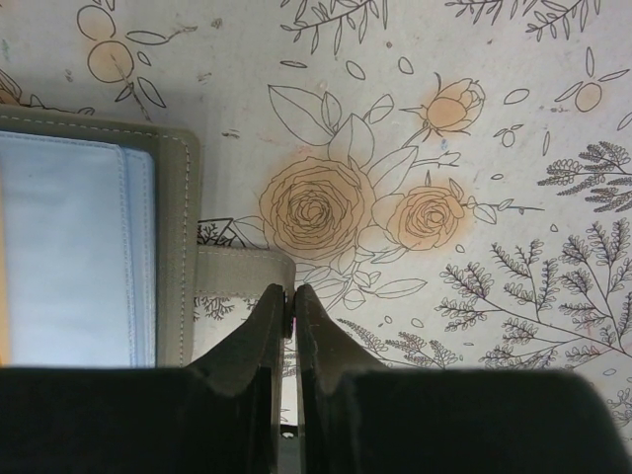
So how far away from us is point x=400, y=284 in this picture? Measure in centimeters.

17.0

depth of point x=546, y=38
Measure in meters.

0.135

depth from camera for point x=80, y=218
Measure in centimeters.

12.6

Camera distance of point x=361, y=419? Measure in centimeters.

3.1

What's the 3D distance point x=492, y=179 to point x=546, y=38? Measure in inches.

1.8

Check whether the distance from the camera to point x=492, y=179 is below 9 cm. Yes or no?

No

